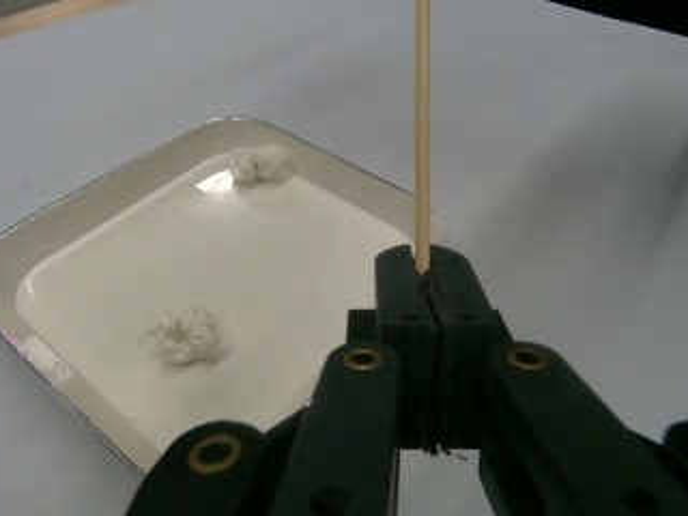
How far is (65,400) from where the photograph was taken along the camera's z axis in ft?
0.50

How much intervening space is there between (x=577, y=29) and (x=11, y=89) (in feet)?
1.38

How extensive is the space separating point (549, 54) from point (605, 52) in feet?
0.15

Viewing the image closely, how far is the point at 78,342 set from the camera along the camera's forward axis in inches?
7.27

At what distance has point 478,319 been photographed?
0.255 feet

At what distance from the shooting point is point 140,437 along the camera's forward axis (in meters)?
0.16

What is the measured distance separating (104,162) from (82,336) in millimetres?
116

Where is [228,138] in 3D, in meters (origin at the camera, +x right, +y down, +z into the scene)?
(-0.062, -0.065, 0.257)

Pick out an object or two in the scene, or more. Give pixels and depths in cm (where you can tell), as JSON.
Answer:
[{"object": "tray", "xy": [11, 252], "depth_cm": 20.0}, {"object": "skewer", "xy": [422, 130]}]

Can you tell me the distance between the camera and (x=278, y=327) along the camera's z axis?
18.7 cm

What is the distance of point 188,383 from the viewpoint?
0.565 ft

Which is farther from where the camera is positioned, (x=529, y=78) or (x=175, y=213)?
(x=529, y=78)

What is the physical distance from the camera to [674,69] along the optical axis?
32.7cm

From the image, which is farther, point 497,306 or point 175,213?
point 175,213

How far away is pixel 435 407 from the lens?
3.21 inches

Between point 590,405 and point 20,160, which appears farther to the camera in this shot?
point 20,160

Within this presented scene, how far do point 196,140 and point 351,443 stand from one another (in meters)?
0.23

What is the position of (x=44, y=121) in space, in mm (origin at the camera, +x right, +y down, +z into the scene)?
(-179, -82, 287)
